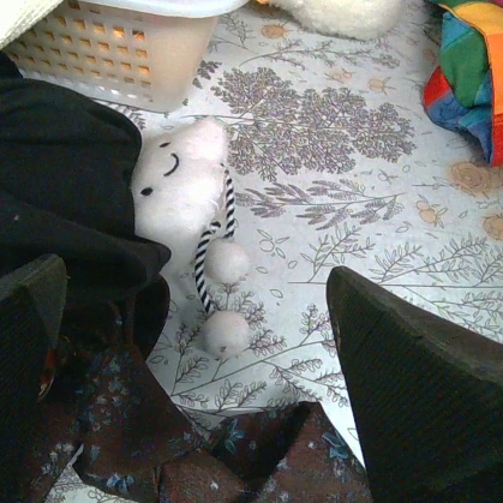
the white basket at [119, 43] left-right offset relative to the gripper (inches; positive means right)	-1.9
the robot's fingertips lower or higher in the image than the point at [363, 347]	higher
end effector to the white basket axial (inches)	6.7
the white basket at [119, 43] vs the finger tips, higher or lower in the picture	higher
